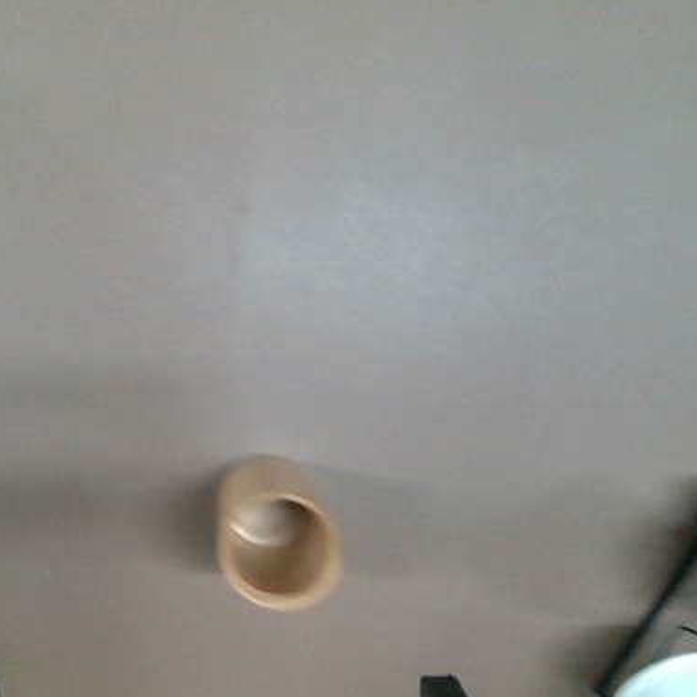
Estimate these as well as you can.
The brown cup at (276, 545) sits 582mm from the camera.
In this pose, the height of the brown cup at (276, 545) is 118mm.
